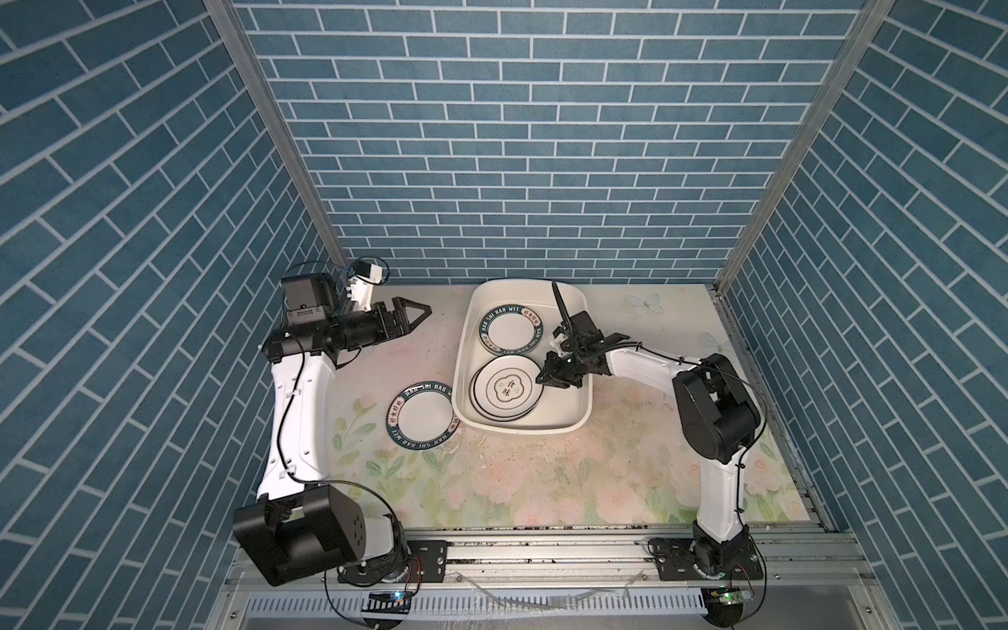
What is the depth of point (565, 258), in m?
1.192
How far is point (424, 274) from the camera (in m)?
1.250
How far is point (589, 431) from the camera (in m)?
0.931
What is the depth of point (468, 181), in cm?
99.2
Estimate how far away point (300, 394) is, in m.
0.465
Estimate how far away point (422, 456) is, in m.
0.889
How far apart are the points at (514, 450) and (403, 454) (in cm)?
25.5
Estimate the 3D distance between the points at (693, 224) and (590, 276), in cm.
33.4
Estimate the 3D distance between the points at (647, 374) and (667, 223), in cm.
61.7
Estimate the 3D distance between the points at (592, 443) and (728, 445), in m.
0.412
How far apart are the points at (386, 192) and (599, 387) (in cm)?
75.6
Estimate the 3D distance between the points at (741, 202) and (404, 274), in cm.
100.9
